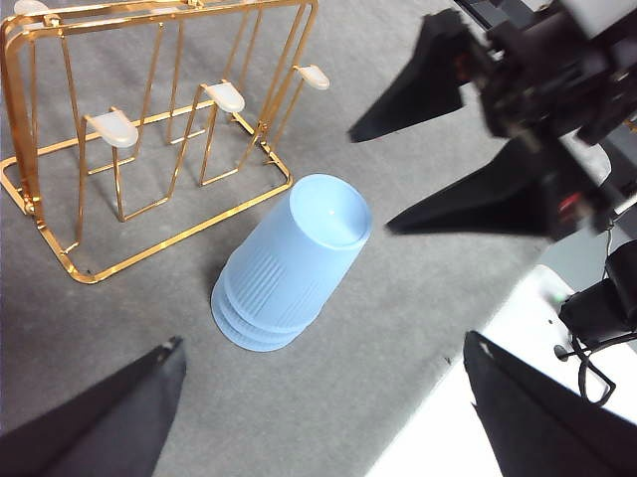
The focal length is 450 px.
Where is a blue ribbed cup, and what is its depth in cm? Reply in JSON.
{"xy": [277, 280], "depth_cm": 29.6}
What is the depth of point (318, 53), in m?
0.625
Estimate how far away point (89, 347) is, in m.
0.321
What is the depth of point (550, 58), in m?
0.214
